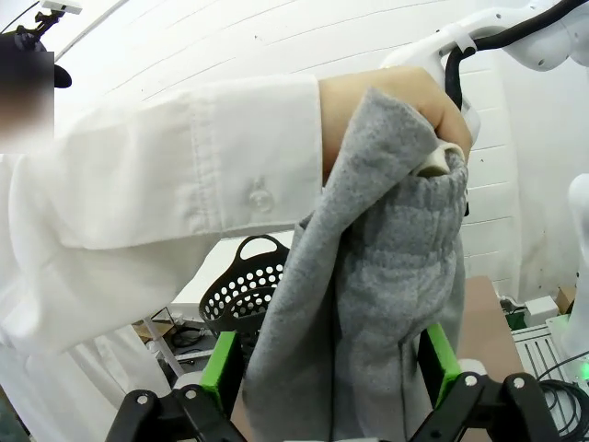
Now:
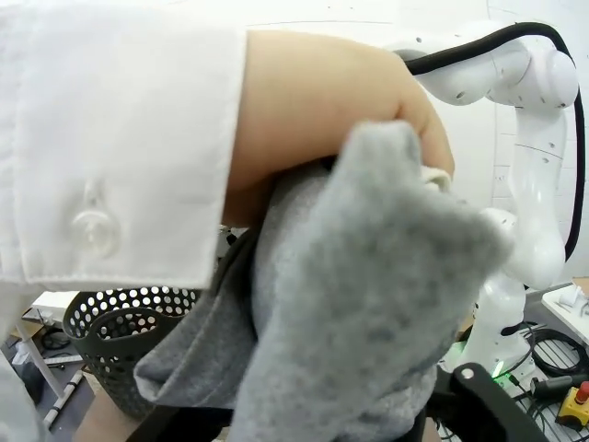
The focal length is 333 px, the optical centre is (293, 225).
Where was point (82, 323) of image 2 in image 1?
[216, 310]
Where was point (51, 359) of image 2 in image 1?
[181, 356]
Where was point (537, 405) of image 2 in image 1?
out of view
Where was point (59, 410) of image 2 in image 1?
hidden
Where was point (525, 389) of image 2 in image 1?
out of view
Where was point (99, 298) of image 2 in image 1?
[231, 288]
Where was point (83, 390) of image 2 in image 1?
hidden
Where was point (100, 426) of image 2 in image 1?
hidden
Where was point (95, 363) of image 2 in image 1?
hidden
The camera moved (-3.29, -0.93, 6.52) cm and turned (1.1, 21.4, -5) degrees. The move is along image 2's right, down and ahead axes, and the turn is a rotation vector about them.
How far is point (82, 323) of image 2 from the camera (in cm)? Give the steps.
In image 1: (216, 310)
Lens distortion: too large to triangulate
Depth by eye ≈ 47.5 cm
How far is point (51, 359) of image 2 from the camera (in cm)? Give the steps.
In image 1: (181, 356)
Lens distortion: too large to triangulate
Depth by eye ≈ 164.4 cm
